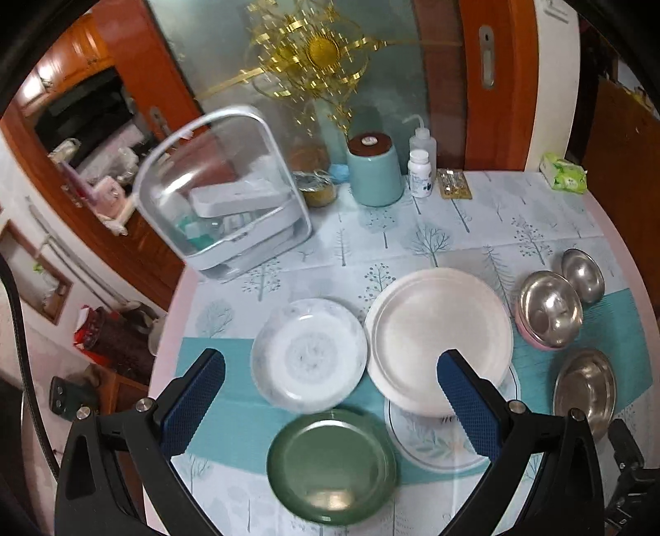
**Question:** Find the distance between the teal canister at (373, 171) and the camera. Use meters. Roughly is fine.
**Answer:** 0.43

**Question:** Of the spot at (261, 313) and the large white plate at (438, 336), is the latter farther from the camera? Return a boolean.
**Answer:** False

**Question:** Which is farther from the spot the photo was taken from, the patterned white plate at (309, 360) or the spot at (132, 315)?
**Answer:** spot at (132, 315)

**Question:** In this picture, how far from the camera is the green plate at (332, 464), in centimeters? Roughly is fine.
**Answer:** 28

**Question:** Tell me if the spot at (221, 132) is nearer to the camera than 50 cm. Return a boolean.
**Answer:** True

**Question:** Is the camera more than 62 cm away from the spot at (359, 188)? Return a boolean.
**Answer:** False

